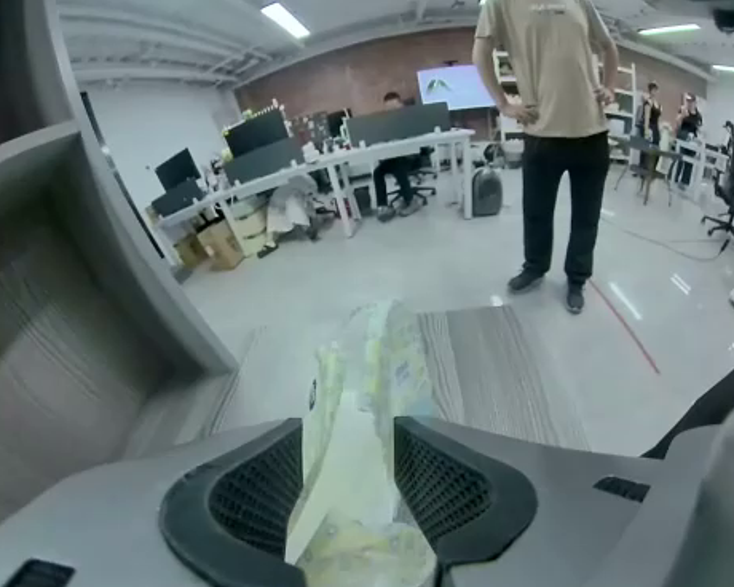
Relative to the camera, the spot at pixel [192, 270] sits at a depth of 273.9 centimetres.
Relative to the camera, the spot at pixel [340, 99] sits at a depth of 366.5 centimetres.
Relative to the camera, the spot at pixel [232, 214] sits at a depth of 232.7 centimetres.
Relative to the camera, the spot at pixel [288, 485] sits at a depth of 8.4 centimetres.
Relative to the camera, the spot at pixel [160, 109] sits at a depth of 226.4 centimetres.
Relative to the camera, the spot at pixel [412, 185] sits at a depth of 307.5 centimetres.
